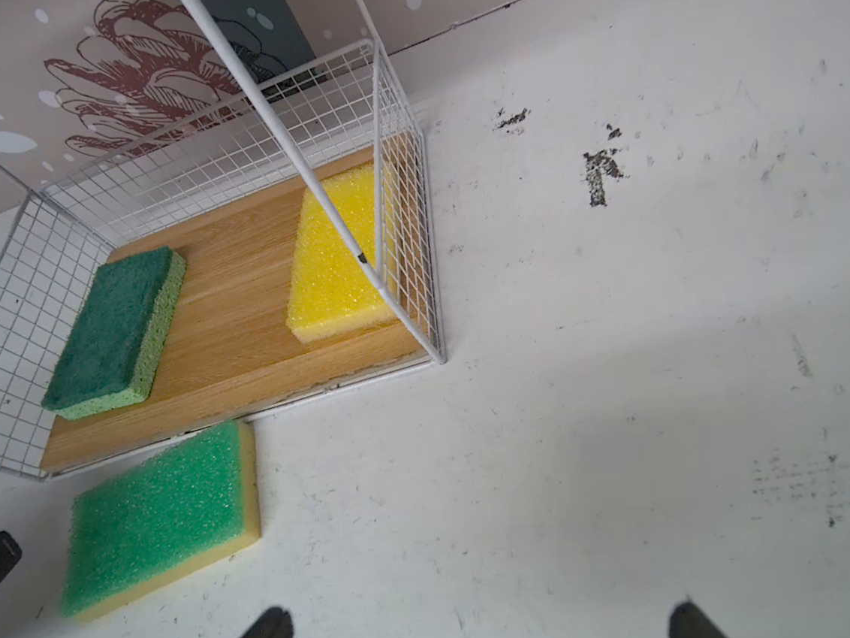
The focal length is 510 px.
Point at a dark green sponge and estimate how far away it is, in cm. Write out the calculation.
Position in the image: (103, 373)
Edges: (88, 415), (155, 249)
Apparent span = √((155 - 88)² + (415 - 249)²) = 179 px
Physical span ≈ 12.2 cm
Distance = focal length × physical span / apparent span = 510 × 12.2 / 179 = 34.8 cm
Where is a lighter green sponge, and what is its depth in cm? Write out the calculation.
Position in the image: (174, 514)
Edges: (68, 564), (254, 475)
Apparent span = √((254 - 68)² + (564 - 475)²) = 206 px
Physical span ≈ 12.1 cm
Distance = focal length × physical span / apparent span = 510 × 12.1 / 206 = 30.0 cm
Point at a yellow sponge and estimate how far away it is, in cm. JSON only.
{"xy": [334, 301], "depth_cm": 30.6}
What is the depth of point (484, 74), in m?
0.422
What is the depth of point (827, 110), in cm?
30.2
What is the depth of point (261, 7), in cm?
48.0
